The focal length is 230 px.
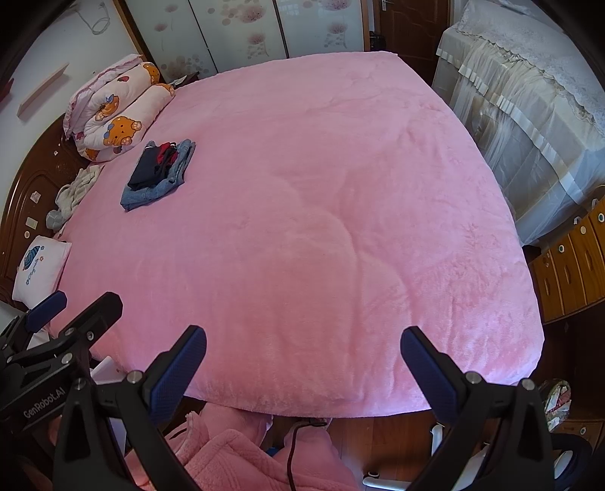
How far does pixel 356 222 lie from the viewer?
472 millimetres

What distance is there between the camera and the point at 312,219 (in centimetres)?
49.4

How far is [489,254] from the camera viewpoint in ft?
1.26

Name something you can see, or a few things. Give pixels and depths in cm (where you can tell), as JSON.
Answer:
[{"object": "fluffy pink garment", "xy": [235, 453]}, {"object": "dark cable", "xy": [290, 459]}, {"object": "pink plush blanket", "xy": [321, 207], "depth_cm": 50.3}]

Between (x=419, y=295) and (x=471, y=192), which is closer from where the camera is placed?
(x=419, y=295)

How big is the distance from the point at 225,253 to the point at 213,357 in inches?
8.89

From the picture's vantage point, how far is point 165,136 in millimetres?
846

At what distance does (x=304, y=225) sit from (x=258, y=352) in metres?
0.27

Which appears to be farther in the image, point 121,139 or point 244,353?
point 121,139

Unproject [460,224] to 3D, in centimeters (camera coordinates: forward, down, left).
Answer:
(42.7, -7.9, -35.2)

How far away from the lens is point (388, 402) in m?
0.34

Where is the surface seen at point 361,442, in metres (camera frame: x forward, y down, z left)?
(0.677, 0.717, -0.229)

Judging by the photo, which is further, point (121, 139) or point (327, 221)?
point (121, 139)

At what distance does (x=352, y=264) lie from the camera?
1.430 ft

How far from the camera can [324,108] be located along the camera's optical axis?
69.0 cm

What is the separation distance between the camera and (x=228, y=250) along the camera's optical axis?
0.49 metres

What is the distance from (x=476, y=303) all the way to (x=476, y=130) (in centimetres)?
118.8

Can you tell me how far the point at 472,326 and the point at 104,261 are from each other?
3.344 ft
